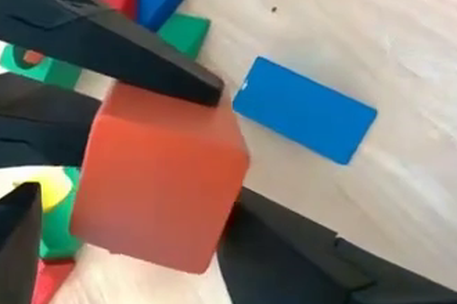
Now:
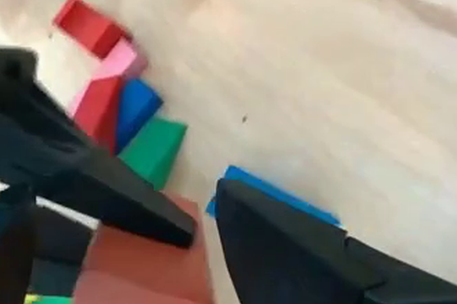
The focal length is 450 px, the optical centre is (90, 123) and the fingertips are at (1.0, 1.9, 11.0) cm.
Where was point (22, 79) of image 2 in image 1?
out of view
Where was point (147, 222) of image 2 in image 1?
[166, 75]
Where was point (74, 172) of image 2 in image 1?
[82, 19]
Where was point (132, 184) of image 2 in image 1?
[149, 38]
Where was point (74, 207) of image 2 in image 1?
[83, 66]
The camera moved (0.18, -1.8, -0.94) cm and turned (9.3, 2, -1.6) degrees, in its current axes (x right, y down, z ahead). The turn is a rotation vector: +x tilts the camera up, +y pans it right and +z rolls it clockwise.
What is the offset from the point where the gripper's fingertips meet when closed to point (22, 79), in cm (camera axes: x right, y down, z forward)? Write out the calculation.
In image 1: out of view, so can't triangulate
Depth ≈ 14.5 cm
Right of the camera = (x - centre x) × depth / focal length = (22 - 90) × 14.5 / 450 = -2.2 cm
Down from the camera = (y - centre y) × depth / focal length = (79 - 123) × 14.5 / 450 = -1.4 cm
From the fingertips = (right, down, depth) - fingertips = (-2.2, -1.4, 14.5) - (1.0, 1.9, 11.0) = (-3.2, -3.3, 3.5) cm
Between the fingers? no
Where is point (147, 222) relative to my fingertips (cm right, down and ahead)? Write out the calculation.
In image 1: (166, 75)
Lens distortion: small
Corrected for the turn = (166, 75) rotated by (-9.3, -2, 1.6) degrees = (150, 150)
Disparity in y = 150 - 222 = -72 px
Pixels from centre = 150 - 123 = 27 px
Depth = (focal length × move down - pixels from centre × move ahead) / disparity = (450 × (-1.8) - 27 × (-0.94)) / (-72) = (-810 - (-25.38)) / (-72) = -784.62 / (-72) = 10.9 cm
Right of the camera = (x - centre x) × depth / focal length = (147 - 90) × 10.9 / 450 = 1.4 cm
Down from the camera = (y - centre y) × depth / focal length = (222 - 123) × 10.9 / 450 = 2.4 cm
From the fingertips = (right, down, depth) - fingertips = (1.4, 2.4, 10.9) - (1.0, 1.9, 11.0) = (0.4, 0.5, -0.1) cm
Between the fingers? yes
